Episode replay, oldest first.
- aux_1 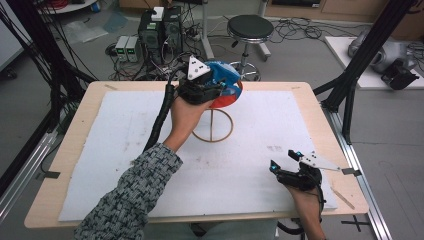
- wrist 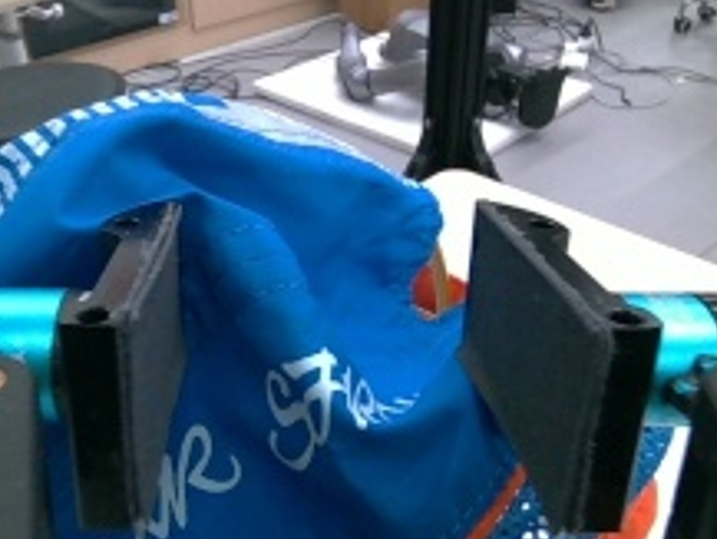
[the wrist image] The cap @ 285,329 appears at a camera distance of 11cm.
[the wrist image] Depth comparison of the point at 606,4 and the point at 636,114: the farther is the point at 606,4.
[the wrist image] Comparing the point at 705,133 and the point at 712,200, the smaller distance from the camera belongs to the point at 712,200.
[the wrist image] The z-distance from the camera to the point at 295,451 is 12cm.
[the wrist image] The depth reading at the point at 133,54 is 263cm.
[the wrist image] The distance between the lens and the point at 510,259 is 10cm.
